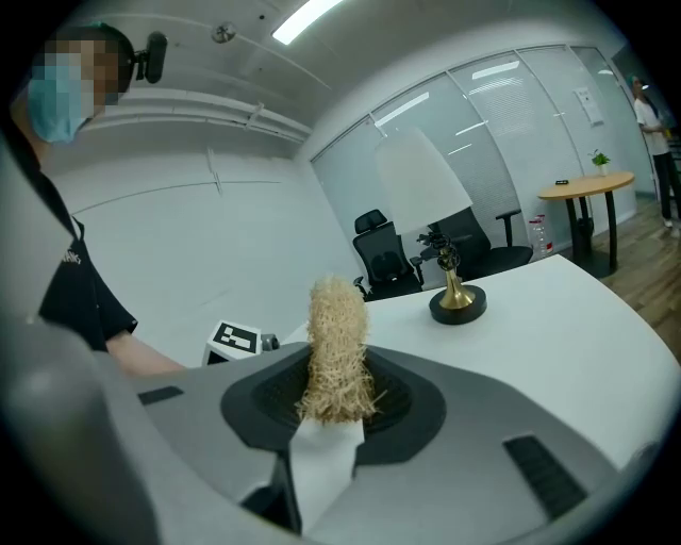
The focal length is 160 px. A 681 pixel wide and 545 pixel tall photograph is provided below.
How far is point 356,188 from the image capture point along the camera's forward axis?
2030mm

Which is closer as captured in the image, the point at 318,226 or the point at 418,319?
the point at 418,319

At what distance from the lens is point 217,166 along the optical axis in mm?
1348

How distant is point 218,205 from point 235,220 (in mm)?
232

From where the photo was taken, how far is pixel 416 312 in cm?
39.0

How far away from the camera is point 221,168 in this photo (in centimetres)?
138.5

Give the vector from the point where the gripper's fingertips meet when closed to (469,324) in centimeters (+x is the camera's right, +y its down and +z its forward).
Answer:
(26.4, 5.8, 15.1)

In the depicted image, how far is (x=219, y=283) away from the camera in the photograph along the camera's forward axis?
1.172 meters

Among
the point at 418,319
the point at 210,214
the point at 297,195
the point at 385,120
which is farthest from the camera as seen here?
the point at 297,195

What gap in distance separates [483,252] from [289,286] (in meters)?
1.935

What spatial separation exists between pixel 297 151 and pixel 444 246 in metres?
2.822

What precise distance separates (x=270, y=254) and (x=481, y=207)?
233.0cm

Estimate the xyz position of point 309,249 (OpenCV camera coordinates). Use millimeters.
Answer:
(-390, -235, 2006)

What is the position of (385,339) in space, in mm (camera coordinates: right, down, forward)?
(108, 167, 352)

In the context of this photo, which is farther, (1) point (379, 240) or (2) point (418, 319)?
(1) point (379, 240)

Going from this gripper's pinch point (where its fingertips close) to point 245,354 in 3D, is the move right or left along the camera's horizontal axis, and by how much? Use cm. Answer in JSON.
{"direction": "left", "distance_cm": 9.8}

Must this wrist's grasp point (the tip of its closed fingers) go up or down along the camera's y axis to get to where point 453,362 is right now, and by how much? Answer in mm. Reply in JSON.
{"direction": "down", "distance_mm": 100}

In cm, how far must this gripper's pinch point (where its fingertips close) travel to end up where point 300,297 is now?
170.2

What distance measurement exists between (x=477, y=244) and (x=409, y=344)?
4.696 feet

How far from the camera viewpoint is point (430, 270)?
6.265 ft

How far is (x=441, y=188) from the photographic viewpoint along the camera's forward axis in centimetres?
21.6

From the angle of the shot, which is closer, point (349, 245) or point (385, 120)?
point (385, 120)

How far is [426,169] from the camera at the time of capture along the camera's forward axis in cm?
22.0

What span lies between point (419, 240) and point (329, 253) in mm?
1969

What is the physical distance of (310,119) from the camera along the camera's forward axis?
6.341 feet

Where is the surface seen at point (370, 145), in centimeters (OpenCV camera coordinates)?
(39.2, -155.4, 172.5)

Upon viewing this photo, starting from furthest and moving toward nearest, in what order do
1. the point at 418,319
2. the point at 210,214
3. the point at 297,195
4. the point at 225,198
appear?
the point at 297,195, the point at 225,198, the point at 210,214, the point at 418,319
